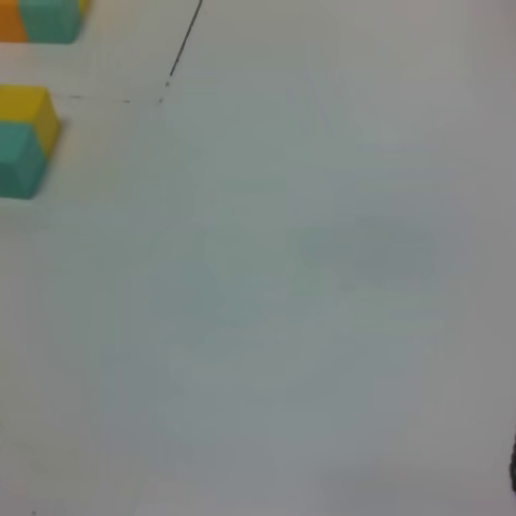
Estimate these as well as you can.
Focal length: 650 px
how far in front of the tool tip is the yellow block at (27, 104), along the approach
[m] Something like 0.366 meters.
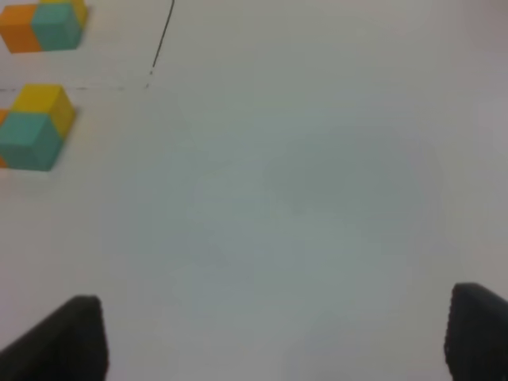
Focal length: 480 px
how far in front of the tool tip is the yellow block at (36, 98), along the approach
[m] Something like 0.344 meters.
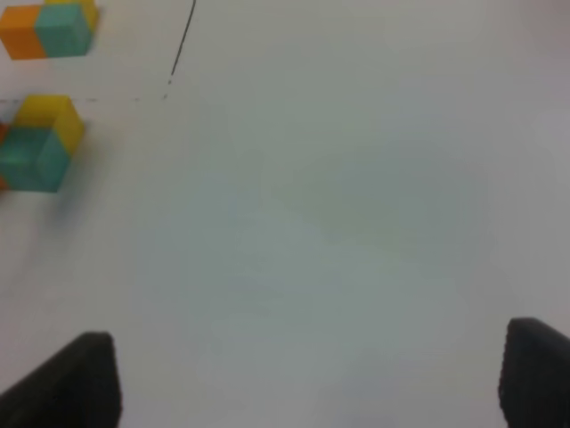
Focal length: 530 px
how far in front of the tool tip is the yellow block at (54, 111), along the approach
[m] Something like 0.343 meters.
